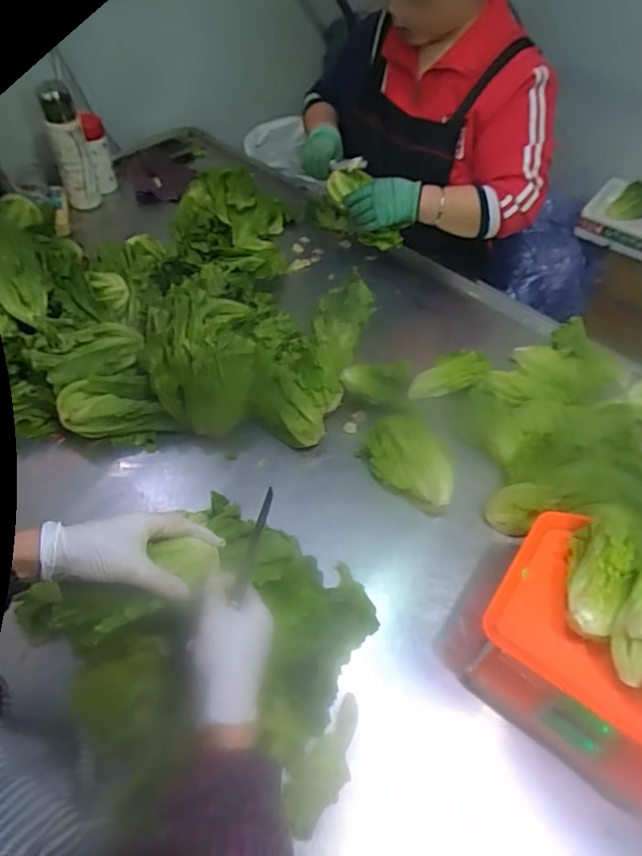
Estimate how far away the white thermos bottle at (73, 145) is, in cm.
111.6
